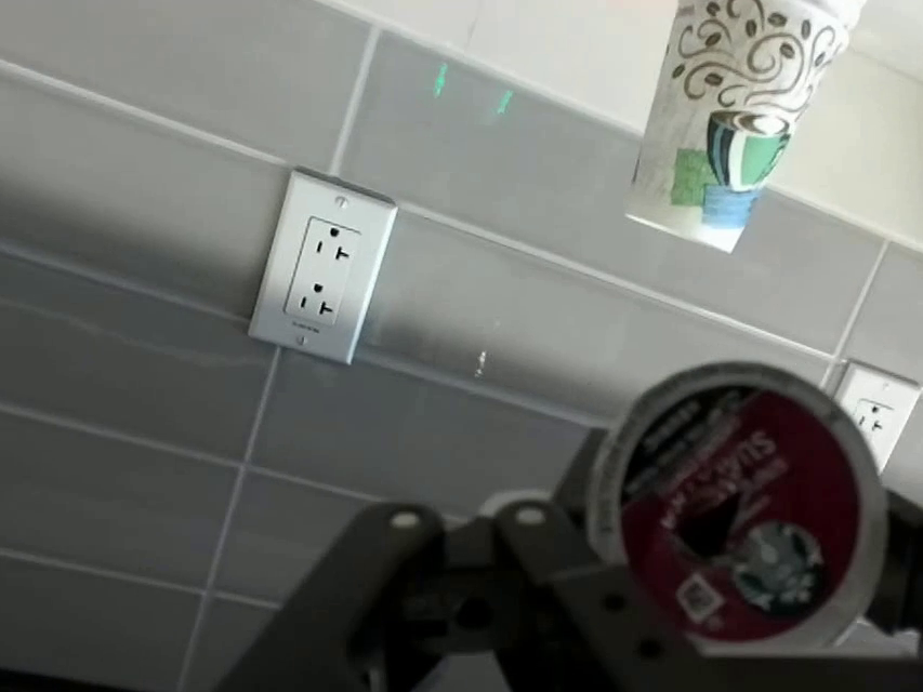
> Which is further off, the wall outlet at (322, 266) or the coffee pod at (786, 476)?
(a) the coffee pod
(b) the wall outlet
(b)
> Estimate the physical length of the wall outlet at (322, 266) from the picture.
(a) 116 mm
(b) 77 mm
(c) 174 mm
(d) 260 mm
(a)
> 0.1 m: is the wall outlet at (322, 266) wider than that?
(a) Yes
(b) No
(b)
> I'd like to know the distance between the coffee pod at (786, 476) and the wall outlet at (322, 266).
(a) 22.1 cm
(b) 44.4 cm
(b)
